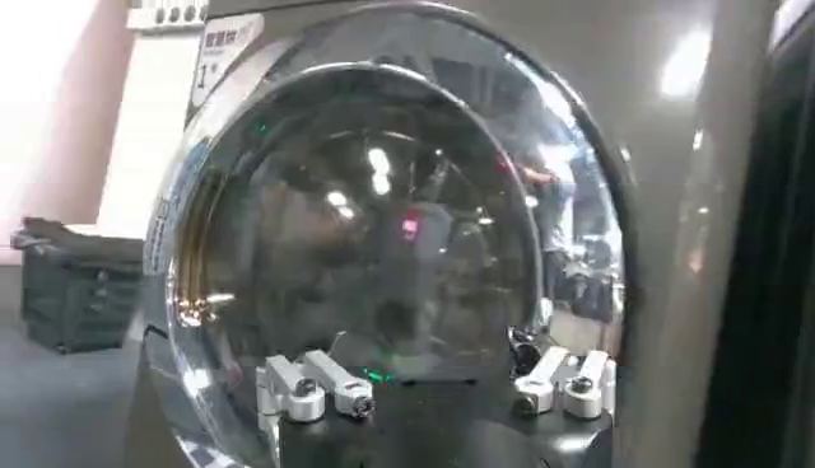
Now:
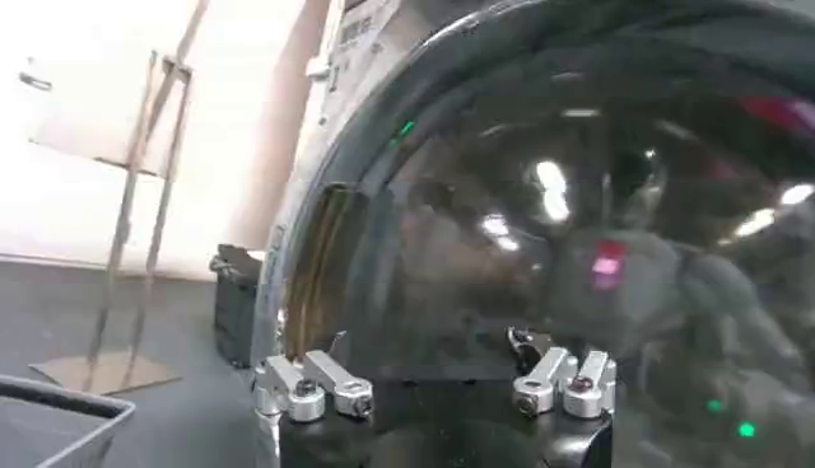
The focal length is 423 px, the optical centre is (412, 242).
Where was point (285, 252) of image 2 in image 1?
[170, 224]
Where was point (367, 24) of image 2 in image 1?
[231, 38]
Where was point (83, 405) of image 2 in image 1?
out of view
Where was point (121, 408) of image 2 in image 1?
out of view
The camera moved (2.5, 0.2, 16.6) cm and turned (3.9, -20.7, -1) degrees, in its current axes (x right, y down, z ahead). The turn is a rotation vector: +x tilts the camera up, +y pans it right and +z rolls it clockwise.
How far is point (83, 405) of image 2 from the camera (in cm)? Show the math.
Same point in image 1: out of view, so can't triangulate
Depth ≈ 72.8 cm
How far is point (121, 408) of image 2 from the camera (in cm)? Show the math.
Same point in image 1: out of view, so can't triangulate
Depth ≈ 73.3 cm
